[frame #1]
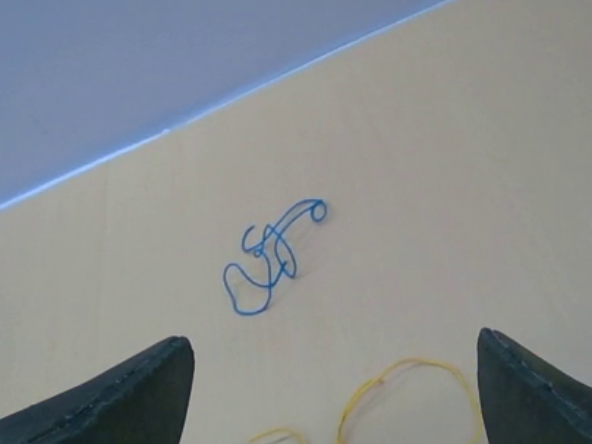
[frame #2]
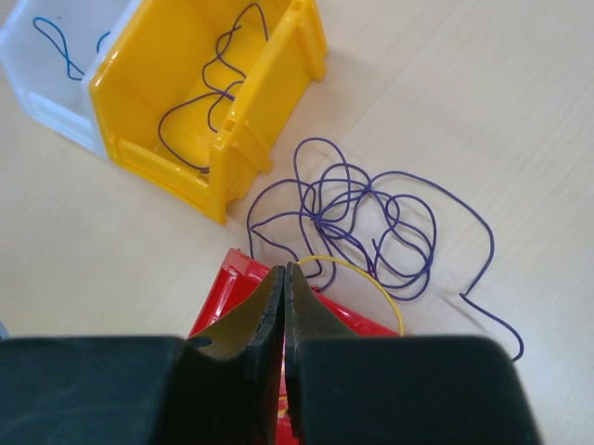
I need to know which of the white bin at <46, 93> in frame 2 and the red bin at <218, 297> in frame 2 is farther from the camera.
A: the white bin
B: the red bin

A

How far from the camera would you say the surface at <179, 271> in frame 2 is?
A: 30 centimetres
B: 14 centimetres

A

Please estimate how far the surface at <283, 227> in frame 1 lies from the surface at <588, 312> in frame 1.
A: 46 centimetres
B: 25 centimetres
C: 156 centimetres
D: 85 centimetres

B

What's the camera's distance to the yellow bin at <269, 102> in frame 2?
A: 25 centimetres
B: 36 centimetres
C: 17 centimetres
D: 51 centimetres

A

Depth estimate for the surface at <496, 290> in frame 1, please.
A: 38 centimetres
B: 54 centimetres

A

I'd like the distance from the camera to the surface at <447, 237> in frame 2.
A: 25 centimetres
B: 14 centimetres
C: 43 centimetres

A

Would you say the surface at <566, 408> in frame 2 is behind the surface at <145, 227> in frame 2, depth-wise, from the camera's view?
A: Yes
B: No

B

